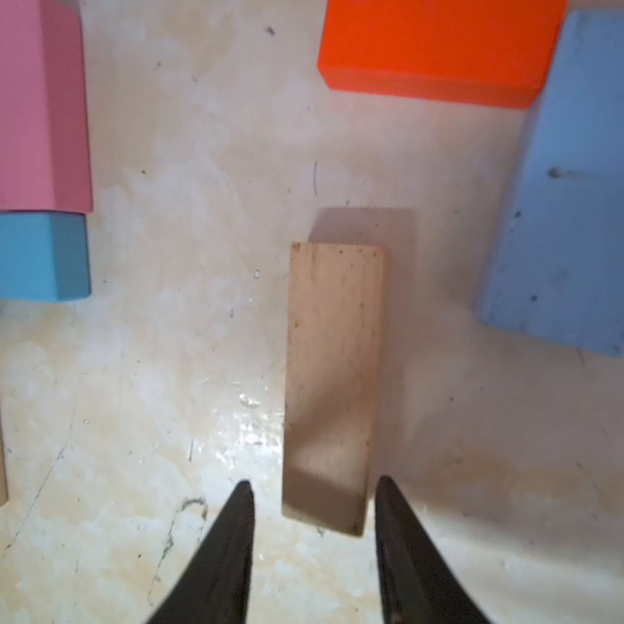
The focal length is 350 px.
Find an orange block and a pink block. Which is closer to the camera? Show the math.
Orange block: at (452, 50), depth ≈ 7.6 cm
Pink block: at (29, 33), depth ≈ 10.5 cm
Compare the depths: 7.6 < 10.5
Closer: orange block
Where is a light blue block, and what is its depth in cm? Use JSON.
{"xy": [622, 115], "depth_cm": 6.7}
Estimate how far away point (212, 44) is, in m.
0.104
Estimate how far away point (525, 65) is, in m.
0.073
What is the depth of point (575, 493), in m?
0.092
